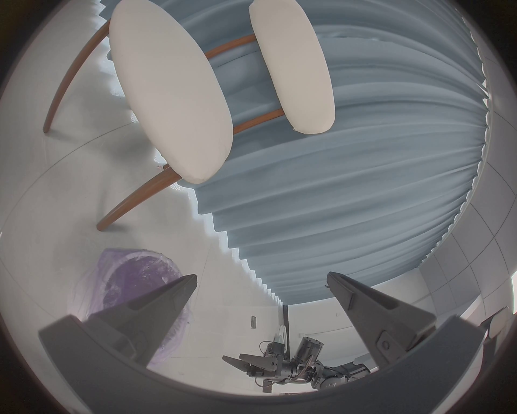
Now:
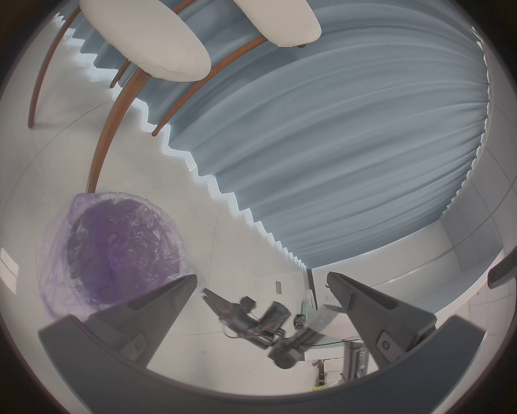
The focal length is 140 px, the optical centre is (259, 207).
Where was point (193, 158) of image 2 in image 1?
[195, 195]
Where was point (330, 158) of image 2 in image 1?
[318, 216]
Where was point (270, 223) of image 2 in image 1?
[254, 262]
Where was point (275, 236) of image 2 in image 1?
[257, 273]
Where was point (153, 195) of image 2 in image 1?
[156, 229]
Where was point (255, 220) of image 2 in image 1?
[241, 257]
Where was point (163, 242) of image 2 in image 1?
hidden
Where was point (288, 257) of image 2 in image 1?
[266, 293]
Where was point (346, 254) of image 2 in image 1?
[323, 295]
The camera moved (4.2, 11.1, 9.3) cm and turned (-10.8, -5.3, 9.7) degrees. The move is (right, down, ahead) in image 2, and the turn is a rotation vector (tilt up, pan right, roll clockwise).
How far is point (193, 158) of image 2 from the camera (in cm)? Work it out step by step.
Match in image 1: (195, 195)
Lens distortion: too large to triangulate
Estimated depth ≈ 71.1 cm
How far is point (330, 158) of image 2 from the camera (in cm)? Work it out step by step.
Match in image 1: (318, 216)
Lens distortion: too large to triangulate
Estimated depth ≈ 73.4 cm
